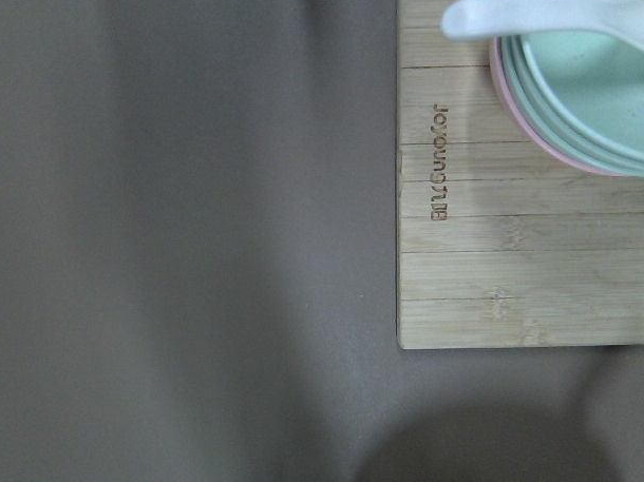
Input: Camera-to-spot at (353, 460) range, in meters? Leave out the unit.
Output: 0.346
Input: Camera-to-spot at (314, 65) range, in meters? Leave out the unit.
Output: 0.306
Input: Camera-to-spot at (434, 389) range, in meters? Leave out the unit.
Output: 0.337
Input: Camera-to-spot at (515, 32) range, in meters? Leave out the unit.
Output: 0.196
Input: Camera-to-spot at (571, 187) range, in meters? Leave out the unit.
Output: 0.298
